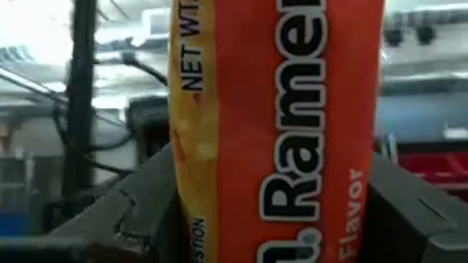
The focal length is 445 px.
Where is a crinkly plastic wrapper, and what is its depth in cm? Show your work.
Location: (275, 84)
Edges: (169, 66), (378, 74)
Size in the image = sqrt((378 - 169)^2 + (74 - 66)^2) = 209 px
True size: about 3.3 cm
Depth = focal length * true size / size in the image = 445 * 3.3 / 209 = 7.0 cm
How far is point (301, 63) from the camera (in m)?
0.07
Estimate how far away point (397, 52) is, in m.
4.80
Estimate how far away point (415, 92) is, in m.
5.02
